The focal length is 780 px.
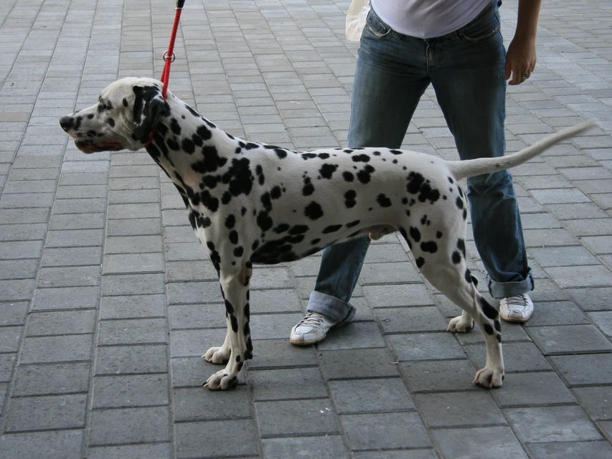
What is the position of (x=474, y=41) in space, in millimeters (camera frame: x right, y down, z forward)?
(798, -891, 3716)

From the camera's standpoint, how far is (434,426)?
3375 mm

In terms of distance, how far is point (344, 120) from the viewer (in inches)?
281

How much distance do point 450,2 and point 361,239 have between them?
124cm

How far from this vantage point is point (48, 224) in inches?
208

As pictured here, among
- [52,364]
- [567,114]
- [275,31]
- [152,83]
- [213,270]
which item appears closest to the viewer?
[152,83]

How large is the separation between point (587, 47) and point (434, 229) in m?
7.11

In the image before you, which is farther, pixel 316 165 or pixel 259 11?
pixel 259 11

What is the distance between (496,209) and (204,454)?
6.45 ft

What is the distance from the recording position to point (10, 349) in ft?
12.8

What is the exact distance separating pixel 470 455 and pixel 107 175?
3.89 m

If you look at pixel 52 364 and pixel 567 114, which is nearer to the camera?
pixel 52 364

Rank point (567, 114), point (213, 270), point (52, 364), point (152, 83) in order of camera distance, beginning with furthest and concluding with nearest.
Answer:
point (567, 114) → point (213, 270) → point (52, 364) → point (152, 83)

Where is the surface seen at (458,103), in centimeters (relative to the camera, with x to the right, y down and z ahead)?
(75, -62, 385)

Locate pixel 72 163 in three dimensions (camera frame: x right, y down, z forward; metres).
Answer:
(-1.88, -0.53, 6.28)

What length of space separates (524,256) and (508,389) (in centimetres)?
92

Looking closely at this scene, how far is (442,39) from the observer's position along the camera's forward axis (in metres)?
3.72

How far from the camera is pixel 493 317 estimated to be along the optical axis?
143 inches

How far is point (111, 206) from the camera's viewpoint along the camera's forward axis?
560 cm

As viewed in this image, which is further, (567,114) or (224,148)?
(567,114)

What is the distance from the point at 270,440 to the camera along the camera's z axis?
10.8ft

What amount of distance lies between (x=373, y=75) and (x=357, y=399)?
158 centimetres

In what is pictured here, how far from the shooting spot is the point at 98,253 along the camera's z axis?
16.2 ft
